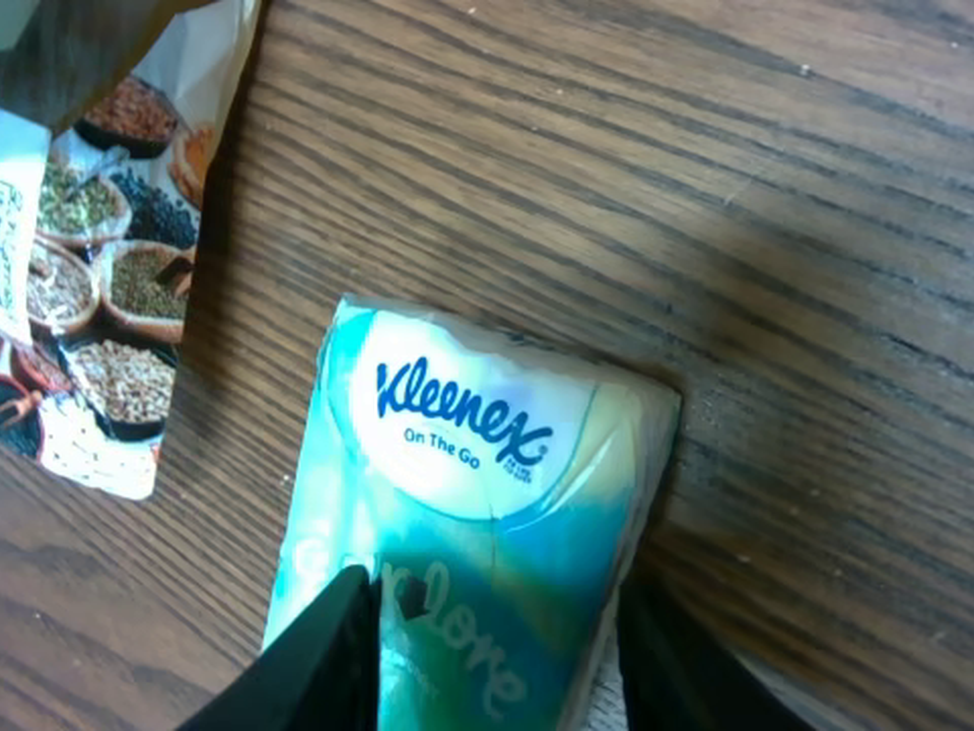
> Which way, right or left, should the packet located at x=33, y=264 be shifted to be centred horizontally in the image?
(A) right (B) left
A
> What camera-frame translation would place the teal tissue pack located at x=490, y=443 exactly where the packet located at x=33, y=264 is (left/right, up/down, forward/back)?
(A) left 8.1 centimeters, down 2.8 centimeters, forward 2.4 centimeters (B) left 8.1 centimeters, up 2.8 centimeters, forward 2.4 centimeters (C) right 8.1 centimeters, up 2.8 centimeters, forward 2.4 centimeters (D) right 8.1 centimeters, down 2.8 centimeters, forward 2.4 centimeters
B
